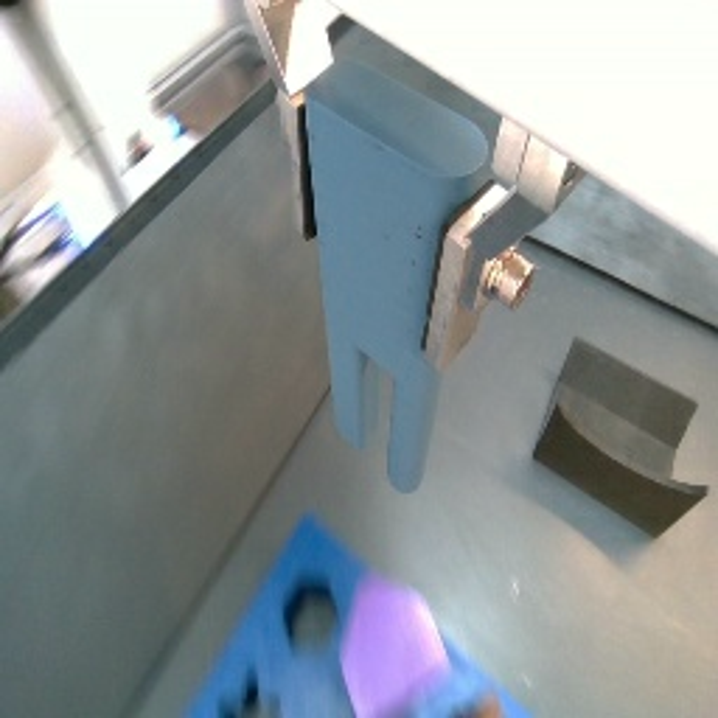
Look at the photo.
<question>In terms of depth, which comes first from the camera: the surface at (343,581) or the surface at (436,649)?</question>
<answer>the surface at (436,649)</answer>
<question>If I drew a straight line from the surface at (234,419) to the surface at (343,581), how long would it be in centimetres?</question>
<answer>15 cm</answer>
<question>Looking at this photo, what's the depth of the surface at (337,127) in centimetres?</question>
<answer>12 cm</answer>
<question>what's the real distance the surface at (133,29) to the surface at (436,649)
I need it in centimetres.</question>
<answer>104 cm</answer>
<question>I'd like to know which is nearer the camera: the surface at (133,29) or the surface at (234,419).</question>
<answer>the surface at (234,419)</answer>
